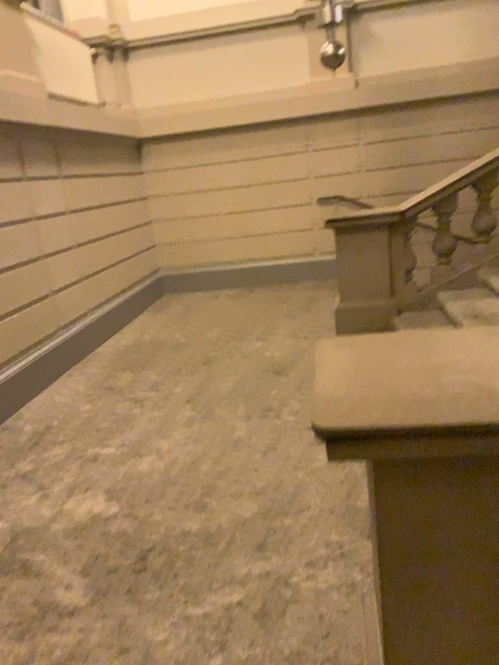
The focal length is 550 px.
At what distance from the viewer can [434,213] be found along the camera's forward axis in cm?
423

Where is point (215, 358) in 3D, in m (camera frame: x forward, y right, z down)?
(4.23, -0.25, 0.25)

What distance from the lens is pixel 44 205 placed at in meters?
4.39

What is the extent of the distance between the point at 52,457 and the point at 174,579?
133cm

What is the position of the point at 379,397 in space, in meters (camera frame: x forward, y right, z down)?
(0.95, 0.23, 0.12)

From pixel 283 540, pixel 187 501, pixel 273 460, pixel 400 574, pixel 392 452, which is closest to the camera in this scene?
pixel 392 452

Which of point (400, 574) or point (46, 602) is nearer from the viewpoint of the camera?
point (400, 574)

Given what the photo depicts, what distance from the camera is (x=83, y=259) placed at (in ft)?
16.2

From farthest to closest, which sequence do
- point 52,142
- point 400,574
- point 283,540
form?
point 52,142, point 283,540, point 400,574

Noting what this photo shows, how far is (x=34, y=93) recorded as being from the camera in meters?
4.28

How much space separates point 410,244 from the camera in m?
4.34

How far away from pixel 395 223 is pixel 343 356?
134 inches

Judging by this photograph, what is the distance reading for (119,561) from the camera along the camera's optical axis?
210 centimetres

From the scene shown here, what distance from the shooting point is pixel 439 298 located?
4309 millimetres

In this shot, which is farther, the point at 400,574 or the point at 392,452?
the point at 400,574

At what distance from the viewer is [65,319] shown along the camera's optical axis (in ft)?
15.1

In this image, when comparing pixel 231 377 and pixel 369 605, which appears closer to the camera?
pixel 369 605

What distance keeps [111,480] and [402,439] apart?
2036 mm

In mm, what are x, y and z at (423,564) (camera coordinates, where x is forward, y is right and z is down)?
(1049, 333, 453)

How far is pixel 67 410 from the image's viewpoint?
362 cm

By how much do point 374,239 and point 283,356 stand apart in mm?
1165

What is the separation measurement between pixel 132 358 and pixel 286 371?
1373mm

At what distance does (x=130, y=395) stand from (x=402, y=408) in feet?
9.99
